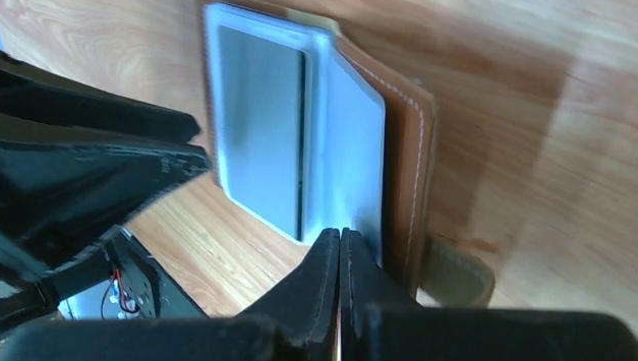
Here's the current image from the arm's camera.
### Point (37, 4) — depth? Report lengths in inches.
The camera is 15.3in from point (37, 4).

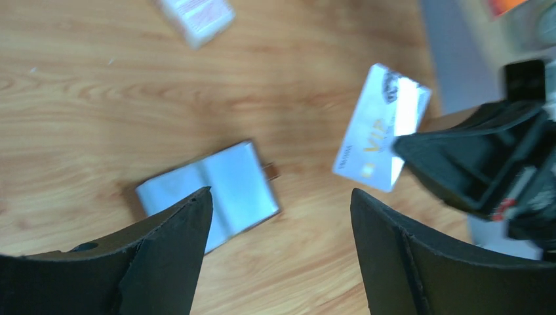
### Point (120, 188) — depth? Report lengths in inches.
The camera is 11.1in from point (120, 188).

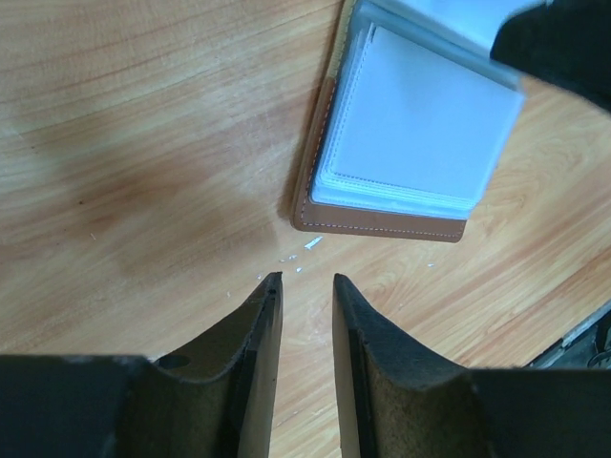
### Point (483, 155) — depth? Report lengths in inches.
The camera is 7.3in from point (483, 155).

